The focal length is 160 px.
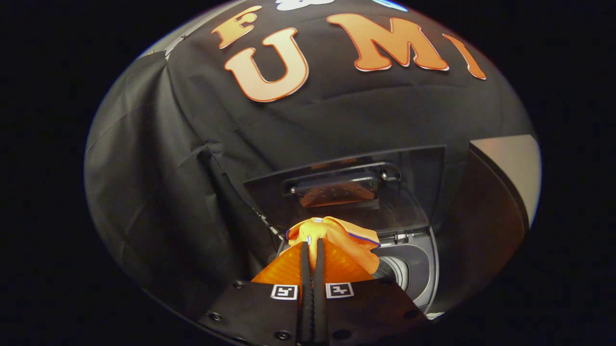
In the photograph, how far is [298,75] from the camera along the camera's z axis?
41.1 cm

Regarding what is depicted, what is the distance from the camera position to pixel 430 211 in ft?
0.783

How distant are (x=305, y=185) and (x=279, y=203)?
0.086 metres

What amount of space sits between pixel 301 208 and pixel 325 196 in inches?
2.54

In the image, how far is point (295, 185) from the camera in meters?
0.267

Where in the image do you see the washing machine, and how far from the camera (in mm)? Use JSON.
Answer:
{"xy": [423, 269], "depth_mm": 210}

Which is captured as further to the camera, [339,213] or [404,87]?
[404,87]

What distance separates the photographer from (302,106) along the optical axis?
19.57 inches

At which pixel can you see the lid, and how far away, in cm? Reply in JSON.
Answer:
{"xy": [346, 187], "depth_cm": 23.7}

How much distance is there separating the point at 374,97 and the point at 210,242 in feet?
3.129

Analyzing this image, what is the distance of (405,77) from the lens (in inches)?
13.02

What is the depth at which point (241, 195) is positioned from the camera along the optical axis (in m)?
0.733

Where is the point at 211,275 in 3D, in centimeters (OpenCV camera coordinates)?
(-51.7, 56.6, 53.2)

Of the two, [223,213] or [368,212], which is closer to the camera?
[368,212]

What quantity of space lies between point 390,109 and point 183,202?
893 millimetres

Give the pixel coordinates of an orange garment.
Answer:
(337,235)

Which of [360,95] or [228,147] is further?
[228,147]

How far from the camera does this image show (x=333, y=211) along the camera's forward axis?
0.941 feet

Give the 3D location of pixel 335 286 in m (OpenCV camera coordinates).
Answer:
(0.013, 0.068, 0.067)

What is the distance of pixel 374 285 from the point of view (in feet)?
0.203
